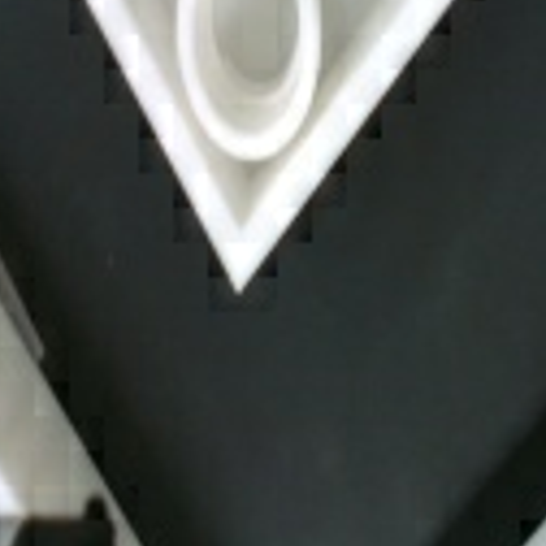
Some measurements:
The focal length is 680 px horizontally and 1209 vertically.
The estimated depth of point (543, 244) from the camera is 7.4in.
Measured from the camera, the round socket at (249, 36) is 7.2in away.
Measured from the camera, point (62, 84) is 7.5in away.
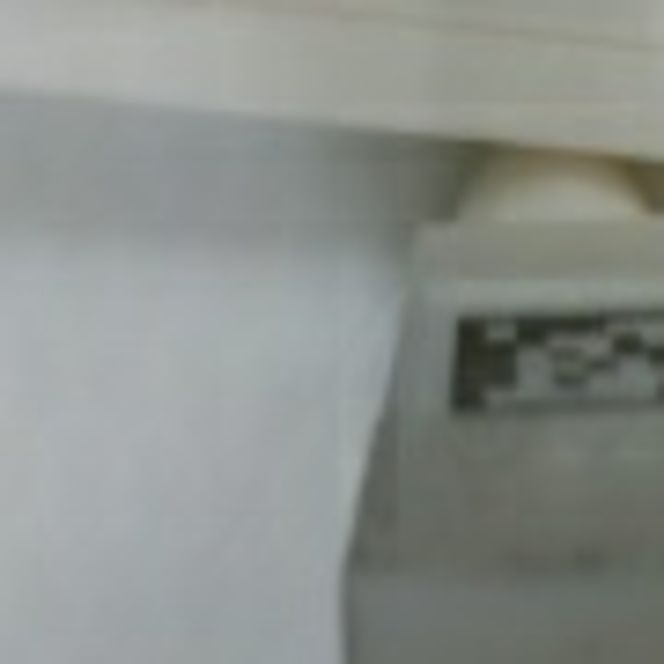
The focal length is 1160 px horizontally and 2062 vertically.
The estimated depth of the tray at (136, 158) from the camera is 6.1in.
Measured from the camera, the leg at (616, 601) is 2.3in away.
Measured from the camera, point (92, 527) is 6.5in away.
